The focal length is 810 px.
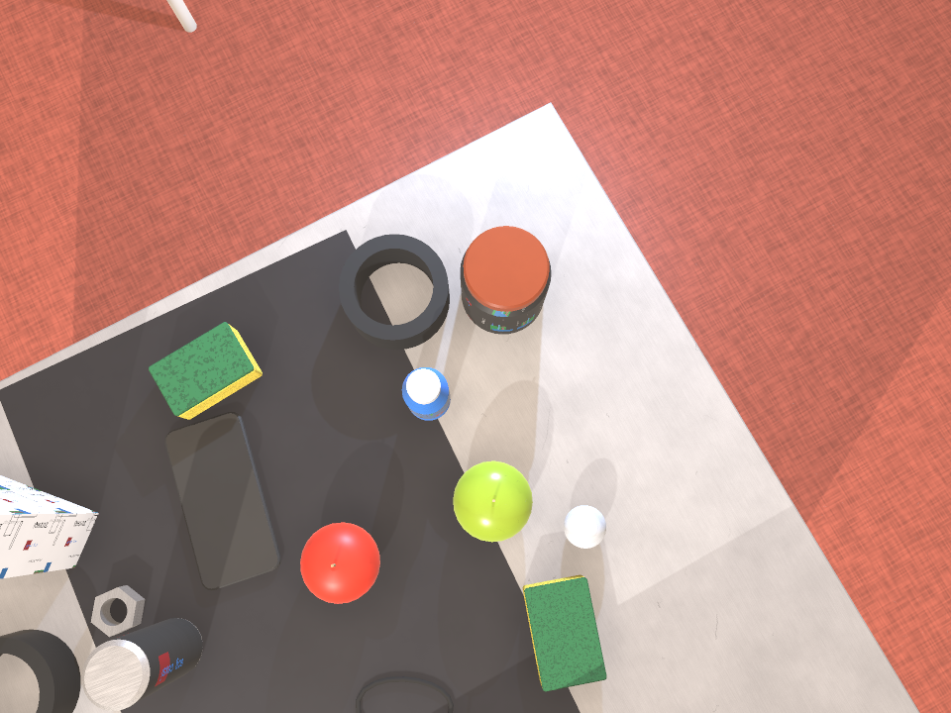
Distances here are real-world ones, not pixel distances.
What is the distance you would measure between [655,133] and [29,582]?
1407 mm

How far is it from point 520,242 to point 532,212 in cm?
12.2

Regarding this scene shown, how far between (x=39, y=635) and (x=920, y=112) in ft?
5.985

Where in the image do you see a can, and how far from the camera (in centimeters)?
(141, 663), 63.1 centimeters

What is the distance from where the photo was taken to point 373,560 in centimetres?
72.9

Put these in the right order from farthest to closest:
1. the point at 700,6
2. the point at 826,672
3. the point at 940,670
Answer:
the point at 700,6 → the point at 940,670 → the point at 826,672

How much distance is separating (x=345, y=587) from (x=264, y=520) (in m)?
0.117

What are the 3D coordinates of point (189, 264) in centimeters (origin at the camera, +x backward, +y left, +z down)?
(-164.9, 58.1, -18.6)

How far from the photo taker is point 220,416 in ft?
2.599

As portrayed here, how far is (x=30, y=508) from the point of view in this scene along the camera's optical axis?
0.684 meters

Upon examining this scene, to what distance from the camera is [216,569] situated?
2.512 feet

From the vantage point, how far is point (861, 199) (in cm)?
167.6

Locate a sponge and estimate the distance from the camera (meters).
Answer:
(564,633), 0.732 meters

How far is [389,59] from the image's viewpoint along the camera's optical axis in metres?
1.733

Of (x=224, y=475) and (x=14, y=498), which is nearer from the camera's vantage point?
(x=14, y=498)

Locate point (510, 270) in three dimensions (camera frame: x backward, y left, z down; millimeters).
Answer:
(-724, -31, -76)

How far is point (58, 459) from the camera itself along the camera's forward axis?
79.3cm

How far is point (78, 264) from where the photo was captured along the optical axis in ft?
5.409

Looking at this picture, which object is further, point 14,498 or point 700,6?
point 700,6
